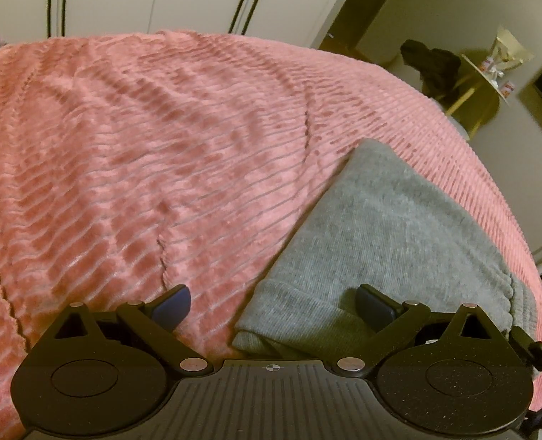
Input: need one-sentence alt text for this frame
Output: A folded grey garment lies on a pink quilted bedspread, with a black gripper in the foreground.
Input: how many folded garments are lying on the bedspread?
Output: There is one folded garment on the bedspread.
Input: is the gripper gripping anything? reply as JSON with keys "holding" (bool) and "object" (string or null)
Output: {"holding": false, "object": null}
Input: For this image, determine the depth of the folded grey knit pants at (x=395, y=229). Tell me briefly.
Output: Maybe 198 millimetres.
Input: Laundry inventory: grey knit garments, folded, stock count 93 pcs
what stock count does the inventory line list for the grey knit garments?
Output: 93 pcs
